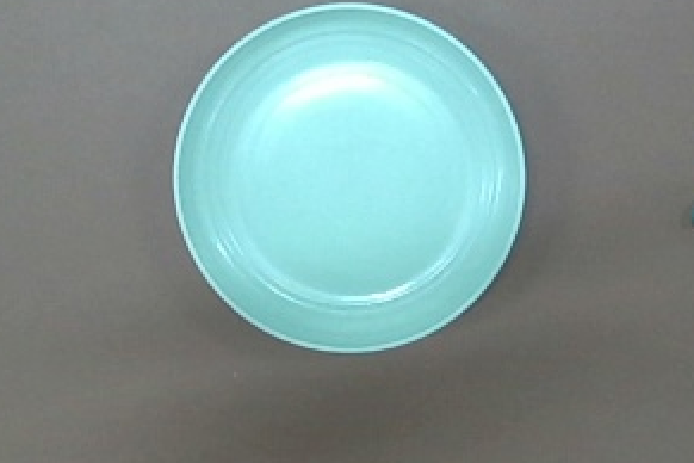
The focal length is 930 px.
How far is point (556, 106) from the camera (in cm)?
53.7
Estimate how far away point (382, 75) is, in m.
0.529
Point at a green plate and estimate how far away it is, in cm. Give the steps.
Location: (351, 149)
Edges: (349, 3), (349, 352)
Span in the image = 352 - 3 = 349 px
Real span ~ 19.7 cm
Distance from the camera = focal length * real span / span in the image = 930 * 19.7 / 349 = 52.5 cm
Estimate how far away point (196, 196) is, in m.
0.528
